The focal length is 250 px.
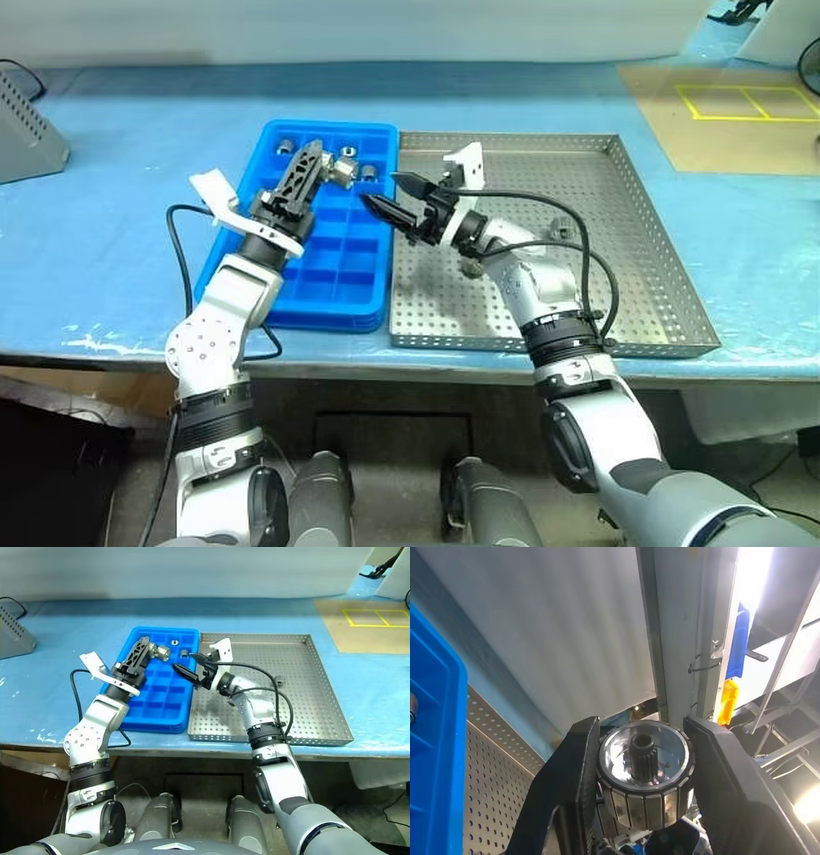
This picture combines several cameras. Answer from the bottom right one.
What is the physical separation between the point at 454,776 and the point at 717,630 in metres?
0.435

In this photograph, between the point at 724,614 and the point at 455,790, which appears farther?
the point at 724,614

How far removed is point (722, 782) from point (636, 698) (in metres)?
0.920

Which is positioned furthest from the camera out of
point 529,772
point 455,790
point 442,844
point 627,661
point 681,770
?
point 627,661

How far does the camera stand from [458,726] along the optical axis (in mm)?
224

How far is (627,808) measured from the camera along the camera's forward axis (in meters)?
0.081

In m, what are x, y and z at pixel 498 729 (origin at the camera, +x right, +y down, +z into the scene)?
(-0.193, 0.042, 0.411)

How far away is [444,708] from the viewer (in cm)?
23.5

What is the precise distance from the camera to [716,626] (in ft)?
1.420

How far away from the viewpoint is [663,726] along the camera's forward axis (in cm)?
8.9

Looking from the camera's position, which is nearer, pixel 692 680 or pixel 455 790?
pixel 455 790

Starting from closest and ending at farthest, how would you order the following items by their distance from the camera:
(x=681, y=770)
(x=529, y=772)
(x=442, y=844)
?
1. (x=681, y=770)
2. (x=442, y=844)
3. (x=529, y=772)

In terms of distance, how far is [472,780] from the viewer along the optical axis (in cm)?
31.6

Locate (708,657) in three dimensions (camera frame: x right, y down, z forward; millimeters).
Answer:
(182, -92, 485)

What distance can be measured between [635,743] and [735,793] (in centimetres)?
3.3

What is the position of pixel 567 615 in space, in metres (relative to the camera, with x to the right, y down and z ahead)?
(-0.127, -0.235, 0.659)

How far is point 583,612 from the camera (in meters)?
0.671

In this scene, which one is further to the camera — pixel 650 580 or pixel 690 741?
pixel 650 580

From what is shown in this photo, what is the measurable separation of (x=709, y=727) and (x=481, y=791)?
0.333 metres

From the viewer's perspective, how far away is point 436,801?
6.78 inches

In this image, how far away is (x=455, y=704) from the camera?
239 millimetres

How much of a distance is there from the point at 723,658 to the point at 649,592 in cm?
27.2
